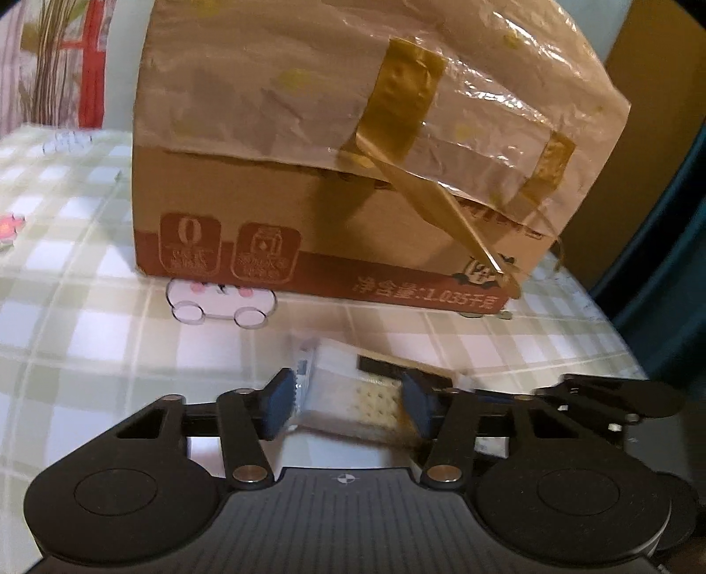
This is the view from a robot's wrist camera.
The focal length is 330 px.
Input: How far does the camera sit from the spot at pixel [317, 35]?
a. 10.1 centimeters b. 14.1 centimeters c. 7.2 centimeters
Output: a.
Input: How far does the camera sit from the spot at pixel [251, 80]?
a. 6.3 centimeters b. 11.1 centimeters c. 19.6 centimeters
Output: b.
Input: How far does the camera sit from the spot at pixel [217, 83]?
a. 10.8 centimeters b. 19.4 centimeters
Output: a.
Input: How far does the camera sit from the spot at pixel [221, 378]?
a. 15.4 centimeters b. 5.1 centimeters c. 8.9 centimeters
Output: a.
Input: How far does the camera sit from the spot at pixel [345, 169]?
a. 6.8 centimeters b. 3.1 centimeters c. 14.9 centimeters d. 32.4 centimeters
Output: c.
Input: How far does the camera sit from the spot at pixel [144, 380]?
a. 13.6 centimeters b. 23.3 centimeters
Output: a.
